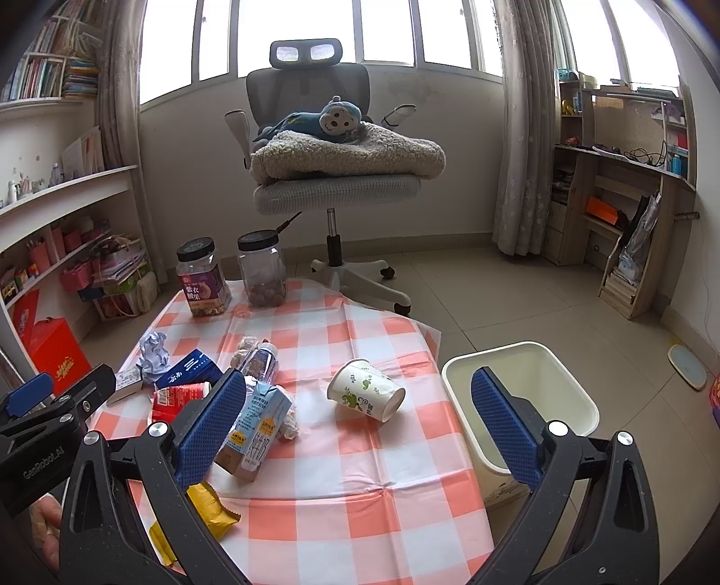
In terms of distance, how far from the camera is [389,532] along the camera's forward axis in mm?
205

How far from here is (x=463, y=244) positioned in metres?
1.580

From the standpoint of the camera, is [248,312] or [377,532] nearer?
[377,532]

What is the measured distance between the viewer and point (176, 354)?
46.4cm

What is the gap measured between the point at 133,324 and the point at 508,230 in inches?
78.98

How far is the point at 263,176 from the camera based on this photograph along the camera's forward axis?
64.0 cm

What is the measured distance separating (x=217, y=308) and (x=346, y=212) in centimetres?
100.1

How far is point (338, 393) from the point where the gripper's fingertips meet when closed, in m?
0.231

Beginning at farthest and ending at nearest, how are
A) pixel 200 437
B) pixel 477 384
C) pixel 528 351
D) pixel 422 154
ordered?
pixel 422 154
pixel 528 351
pixel 477 384
pixel 200 437

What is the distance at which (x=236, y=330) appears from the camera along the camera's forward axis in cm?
53.1

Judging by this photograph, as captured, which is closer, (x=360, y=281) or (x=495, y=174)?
(x=360, y=281)

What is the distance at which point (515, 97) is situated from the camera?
3.165 feet

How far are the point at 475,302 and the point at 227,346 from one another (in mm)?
939

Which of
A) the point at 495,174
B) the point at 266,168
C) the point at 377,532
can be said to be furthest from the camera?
the point at 495,174

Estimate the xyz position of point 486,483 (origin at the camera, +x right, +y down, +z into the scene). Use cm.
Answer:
(16.7, 25.0, 27.5)

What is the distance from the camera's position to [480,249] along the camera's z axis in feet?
5.081

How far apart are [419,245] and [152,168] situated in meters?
1.590

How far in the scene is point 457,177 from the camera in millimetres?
1406

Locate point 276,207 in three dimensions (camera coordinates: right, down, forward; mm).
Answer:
(-202, -210, 626)

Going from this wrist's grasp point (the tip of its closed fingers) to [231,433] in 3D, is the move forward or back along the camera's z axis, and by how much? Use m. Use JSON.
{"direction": "forward", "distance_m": 0.123}

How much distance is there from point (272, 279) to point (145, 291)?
40.58 inches

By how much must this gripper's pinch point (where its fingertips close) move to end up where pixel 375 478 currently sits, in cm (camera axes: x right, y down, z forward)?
(1.6, 17.3, 13.6)

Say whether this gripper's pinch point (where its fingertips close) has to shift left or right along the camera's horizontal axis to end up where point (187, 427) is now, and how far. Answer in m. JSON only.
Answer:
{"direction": "left", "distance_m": 0.056}

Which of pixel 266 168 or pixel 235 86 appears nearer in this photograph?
pixel 266 168

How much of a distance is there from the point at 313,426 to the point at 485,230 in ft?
5.245

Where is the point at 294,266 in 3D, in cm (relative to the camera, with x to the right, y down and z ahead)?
(-35.9, -15.1, 147.2)

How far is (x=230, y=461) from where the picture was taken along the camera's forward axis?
0.769 feet
